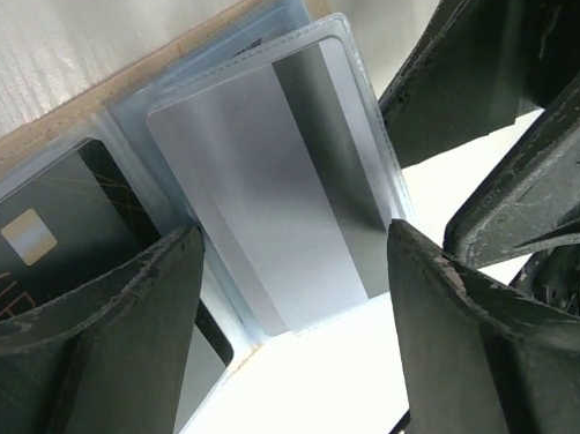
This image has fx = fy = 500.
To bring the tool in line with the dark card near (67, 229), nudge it left.
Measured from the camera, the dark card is 12.3 cm away.
